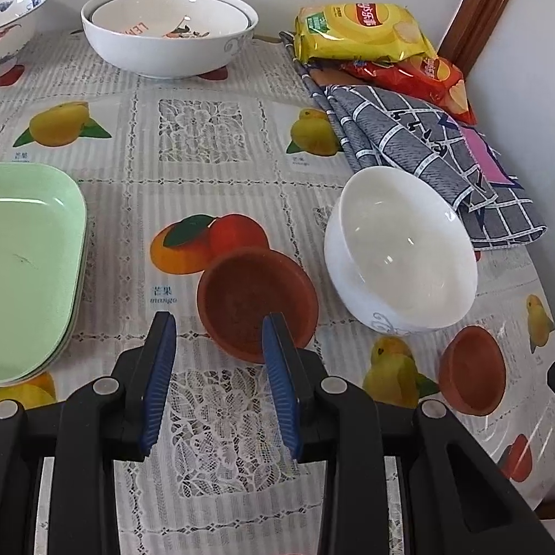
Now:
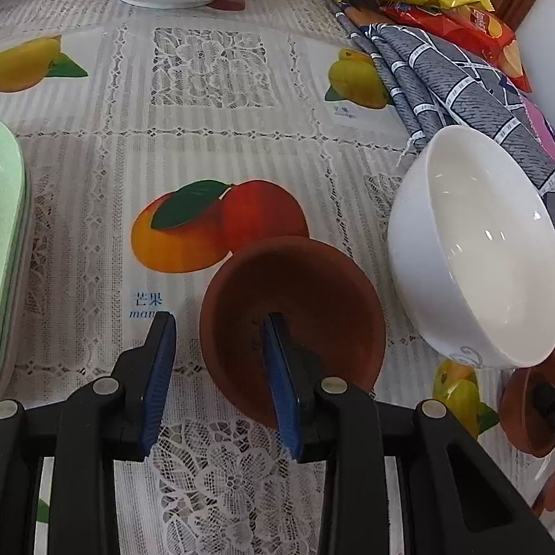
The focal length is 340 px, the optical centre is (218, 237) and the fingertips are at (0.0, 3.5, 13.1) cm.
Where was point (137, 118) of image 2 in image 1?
[150, 171]
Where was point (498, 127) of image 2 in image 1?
[417, 162]
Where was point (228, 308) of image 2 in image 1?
[215, 295]
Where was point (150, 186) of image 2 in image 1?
[161, 218]
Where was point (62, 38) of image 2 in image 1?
[89, 105]
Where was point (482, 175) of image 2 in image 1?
[400, 200]
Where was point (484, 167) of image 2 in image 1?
[400, 194]
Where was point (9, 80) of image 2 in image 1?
[51, 137]
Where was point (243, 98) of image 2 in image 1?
[224, 155]
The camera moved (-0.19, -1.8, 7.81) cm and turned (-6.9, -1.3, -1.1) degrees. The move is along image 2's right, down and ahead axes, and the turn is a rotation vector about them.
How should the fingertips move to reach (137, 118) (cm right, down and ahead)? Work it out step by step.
Same point in image 1: (150, 171)
Lens distortion: too large to triangulate
Depth ≈ 17.6 cm
Right of the camera ≈ -4.5 cm
Down from the camera ≈ -6.5 cm
From the fingertips = (right, down, depth) - fingertips = (-4.5, -6.5, 17.6) - (0.0, 3.5, 13.1) = (-4.5, -10.0, 4.5) cm
Between the fingers? no
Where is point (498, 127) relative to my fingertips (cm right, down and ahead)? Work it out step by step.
Same point in image 1: (417, 162)
Lens distortion: too large to triangulate
Depth ≈ 14.5 cm
Right of the camera ≈ 16.9 cm
Down from the camera ≈ -6.6 cm
From the fingertips = (right, down, depth) - fingertips = (16.9, -6.6, 14.5) - (0.0, 3.5, 13.1) = (16.9, -10.1, 1.4) cm
Between the fingers? no
